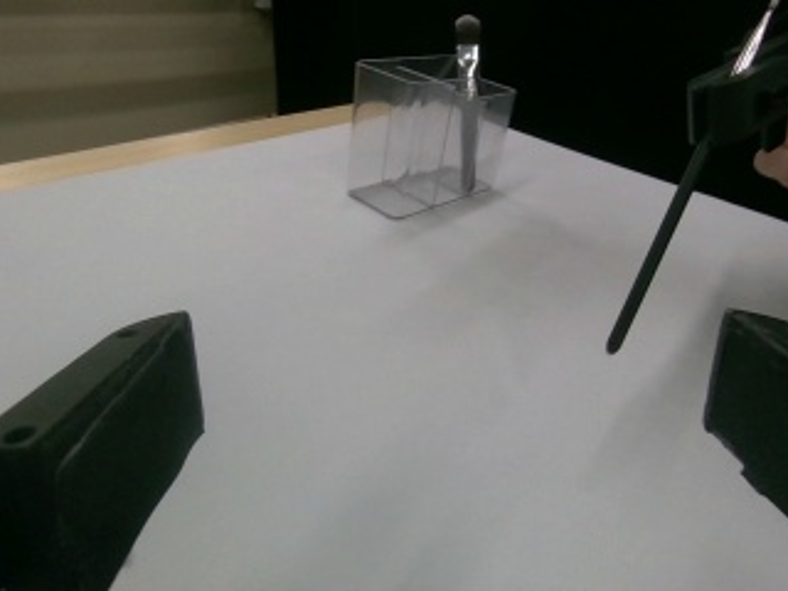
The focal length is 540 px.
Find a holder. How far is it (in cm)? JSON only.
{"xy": [432, 136], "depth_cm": 37.8}
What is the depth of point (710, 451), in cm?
24.5
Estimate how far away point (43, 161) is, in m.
0.454
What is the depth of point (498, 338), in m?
0.297
